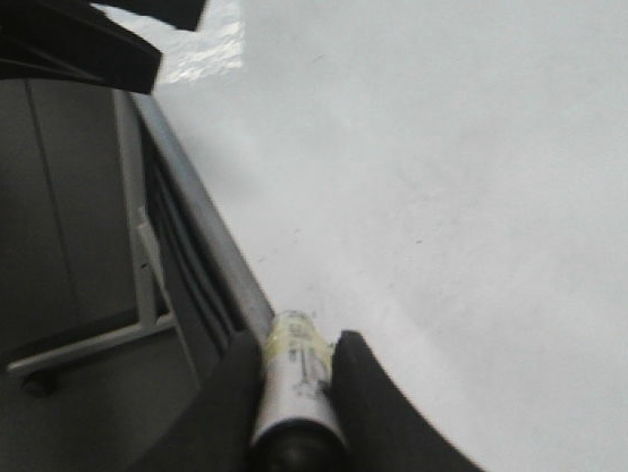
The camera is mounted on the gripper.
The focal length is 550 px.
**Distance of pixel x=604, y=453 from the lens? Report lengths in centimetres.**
Roughly 22.3 cm

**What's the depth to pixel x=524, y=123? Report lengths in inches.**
Roughly 11.4 in

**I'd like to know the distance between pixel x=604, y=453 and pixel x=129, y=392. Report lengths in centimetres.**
Roughly 106.4 cm

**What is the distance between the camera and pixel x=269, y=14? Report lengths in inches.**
Roughly 18.1 in

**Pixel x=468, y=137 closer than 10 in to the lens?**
No

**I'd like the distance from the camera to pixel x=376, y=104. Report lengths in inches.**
Roughly 13.9 in

